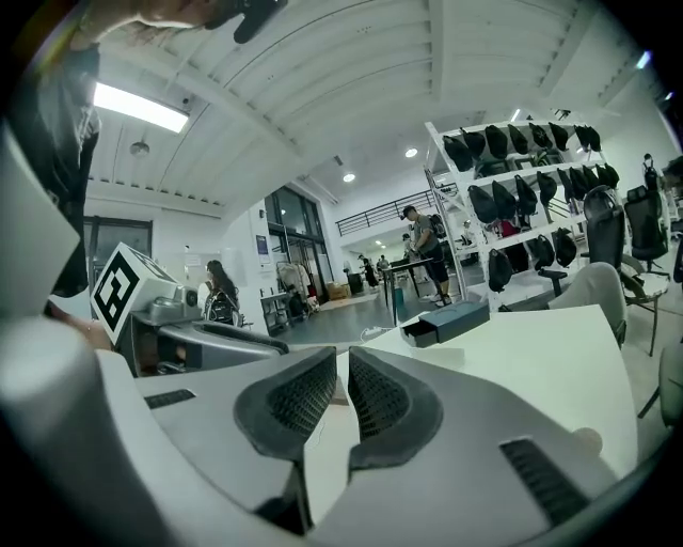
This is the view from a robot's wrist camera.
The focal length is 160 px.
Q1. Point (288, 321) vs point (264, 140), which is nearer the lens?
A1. point (264, 140)

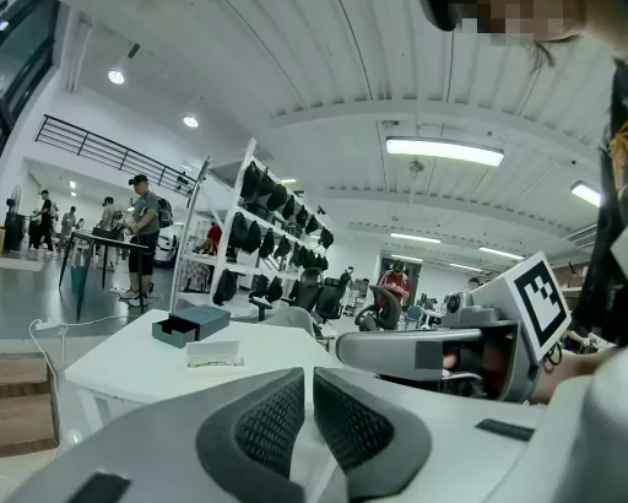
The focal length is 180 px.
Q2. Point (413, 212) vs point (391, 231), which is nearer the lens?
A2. point (413, 212)

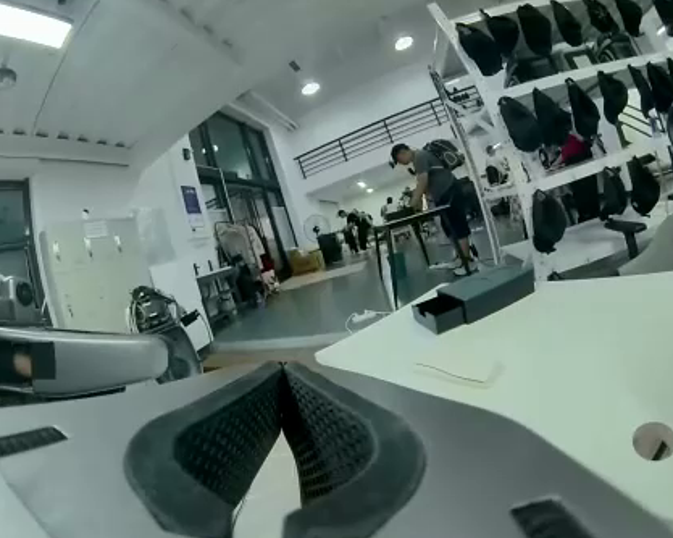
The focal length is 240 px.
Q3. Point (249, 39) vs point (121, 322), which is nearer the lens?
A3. point (249, 39)

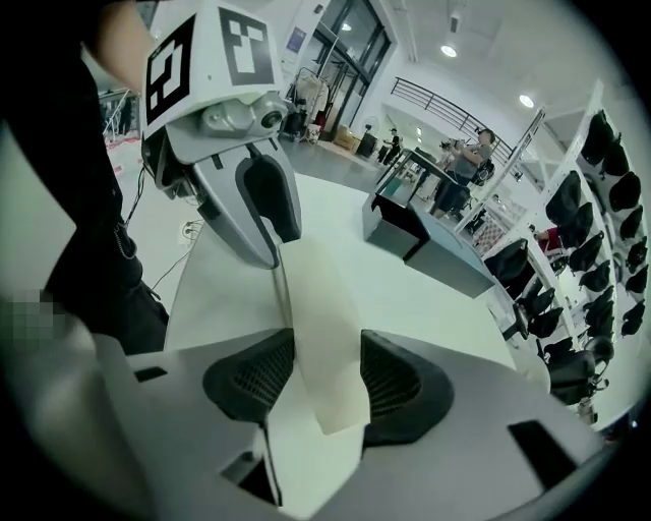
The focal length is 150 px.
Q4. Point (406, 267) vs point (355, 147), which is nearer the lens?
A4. point (406, 267)

